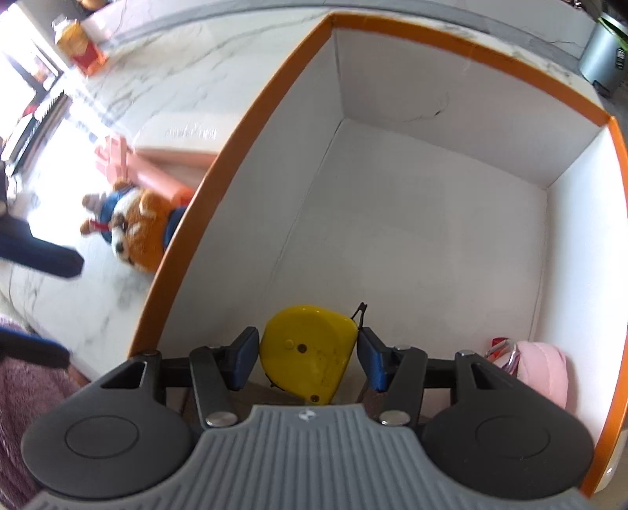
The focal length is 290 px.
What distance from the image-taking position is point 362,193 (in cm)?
23.6

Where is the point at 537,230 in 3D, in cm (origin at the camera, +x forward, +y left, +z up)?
(20.3, -20.4, 3.1)

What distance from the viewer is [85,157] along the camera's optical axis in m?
0.327

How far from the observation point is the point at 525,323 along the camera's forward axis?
7.31 inches

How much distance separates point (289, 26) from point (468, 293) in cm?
43.5

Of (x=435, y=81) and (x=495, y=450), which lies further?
(x=435, y=81)

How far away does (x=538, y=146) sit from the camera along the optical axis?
0.578ft

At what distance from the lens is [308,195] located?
0.243 m

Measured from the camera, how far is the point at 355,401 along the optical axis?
0.606 feet

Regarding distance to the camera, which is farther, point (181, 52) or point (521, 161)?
point (181, 52)

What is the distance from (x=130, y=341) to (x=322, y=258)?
7.64 inches

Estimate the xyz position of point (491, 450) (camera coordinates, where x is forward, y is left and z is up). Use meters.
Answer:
(0.041, -0.036, -0.037)

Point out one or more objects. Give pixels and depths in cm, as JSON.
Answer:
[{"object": "orange box", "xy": [243, 129], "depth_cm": 12.9}, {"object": "plush dog toy", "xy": [131, 227], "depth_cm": 19.4}, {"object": "yellow tape measure", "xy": [308, 353], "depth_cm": 12.4}, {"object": "pink pouch", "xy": [543, 370], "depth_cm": 10.9}]

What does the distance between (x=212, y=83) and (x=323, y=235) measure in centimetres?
26.6

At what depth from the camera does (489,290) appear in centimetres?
19.9

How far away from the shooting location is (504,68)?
132mm

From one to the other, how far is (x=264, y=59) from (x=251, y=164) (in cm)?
27.6

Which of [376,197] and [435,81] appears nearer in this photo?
[435,81]
